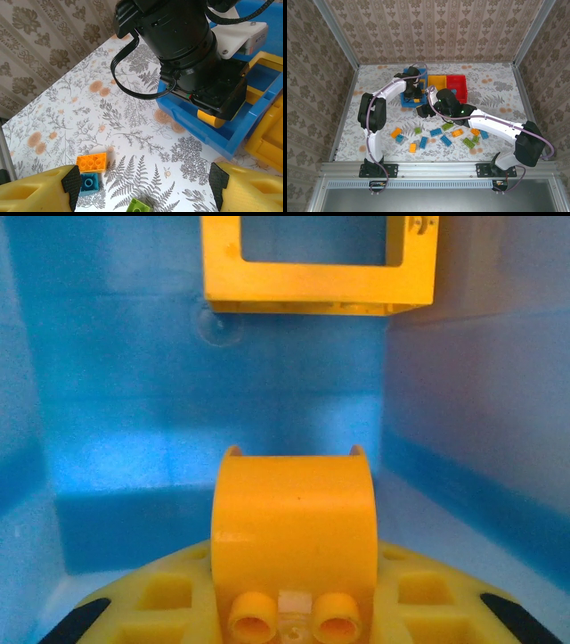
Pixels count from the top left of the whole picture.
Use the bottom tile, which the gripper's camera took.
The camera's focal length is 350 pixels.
With 5 cm more along my pointing direction, would I still be short of the orange square-frame lego at pixel [315, 266]? Yes or no?
no

Within 3 cm, is the end effector aimed at the orange square-frame lego at pixel [315, 266]? Yes or no?
no

